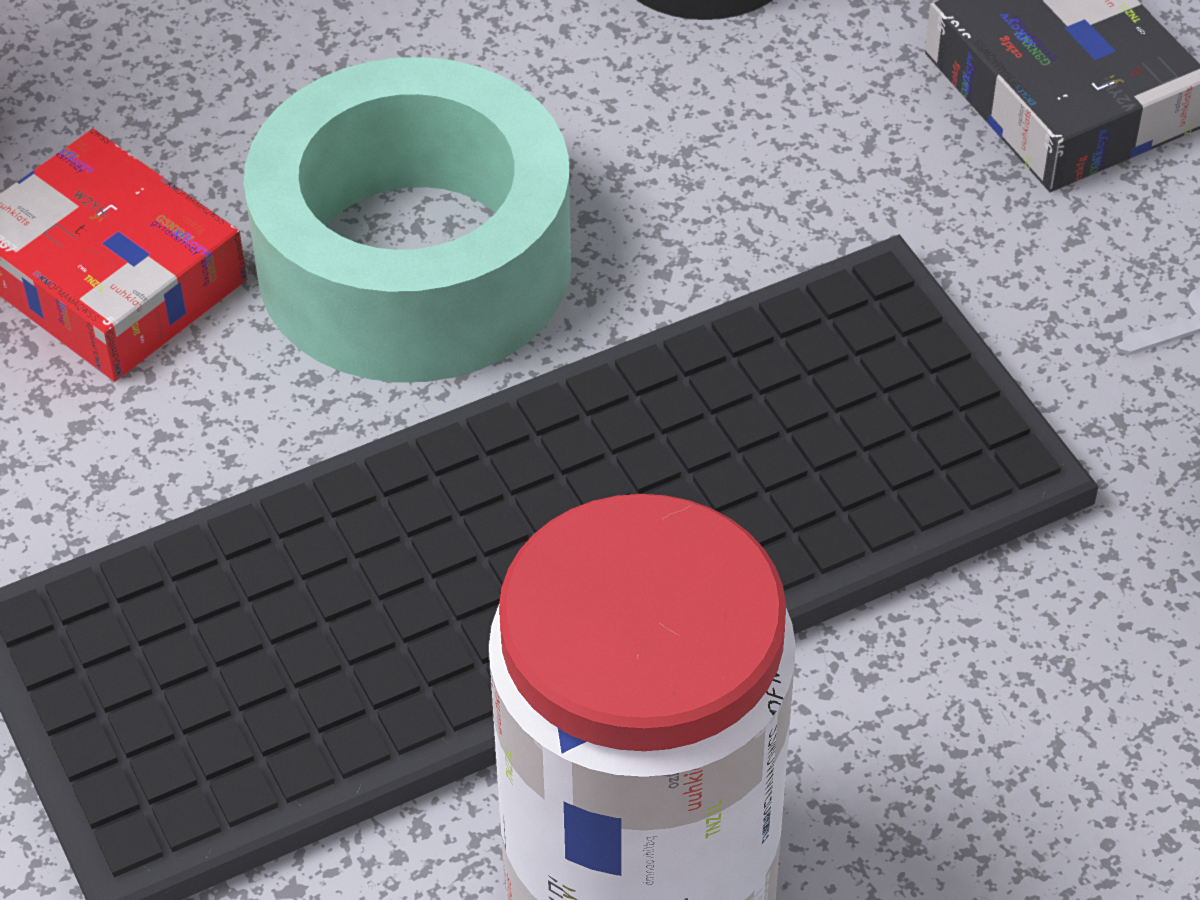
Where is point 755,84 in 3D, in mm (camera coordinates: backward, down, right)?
(-1100, -140, 60)

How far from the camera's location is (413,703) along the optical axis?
90.3 cm

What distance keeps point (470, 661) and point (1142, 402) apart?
0.854ft

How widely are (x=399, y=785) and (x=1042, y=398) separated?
0.27 meters

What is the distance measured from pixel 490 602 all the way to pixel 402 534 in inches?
1.67

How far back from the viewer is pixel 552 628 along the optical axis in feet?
2.49

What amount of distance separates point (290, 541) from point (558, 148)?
0.18 m

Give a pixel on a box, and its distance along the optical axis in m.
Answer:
[112,254], 1.010 m

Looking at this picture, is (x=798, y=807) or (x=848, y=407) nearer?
(x=798, y=807)

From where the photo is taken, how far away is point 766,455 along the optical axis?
37.99 inches

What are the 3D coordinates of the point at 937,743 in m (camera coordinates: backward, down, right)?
(-0.913, 0.093, 0.107)

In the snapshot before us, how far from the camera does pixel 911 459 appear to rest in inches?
37.93

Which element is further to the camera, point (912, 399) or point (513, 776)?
point (912, 399)

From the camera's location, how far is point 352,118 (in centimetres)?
103.1

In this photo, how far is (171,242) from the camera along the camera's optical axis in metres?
1.01

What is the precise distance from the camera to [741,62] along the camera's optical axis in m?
1.11

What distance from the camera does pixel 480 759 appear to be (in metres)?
0.90

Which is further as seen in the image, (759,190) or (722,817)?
(759,190)
